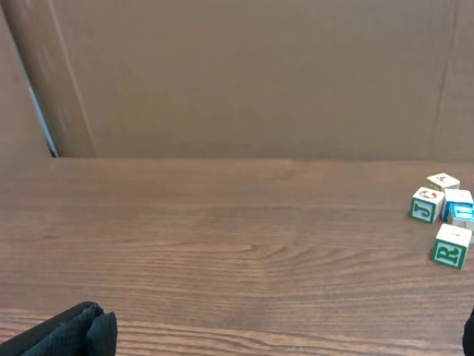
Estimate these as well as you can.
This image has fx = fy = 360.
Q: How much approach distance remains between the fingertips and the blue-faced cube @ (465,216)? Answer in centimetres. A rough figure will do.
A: ~26 cm
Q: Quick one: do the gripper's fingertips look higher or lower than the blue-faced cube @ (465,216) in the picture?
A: lower
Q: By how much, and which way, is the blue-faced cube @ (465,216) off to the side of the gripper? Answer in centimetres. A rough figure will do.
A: 21 cm right
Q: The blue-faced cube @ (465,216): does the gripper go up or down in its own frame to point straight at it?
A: down
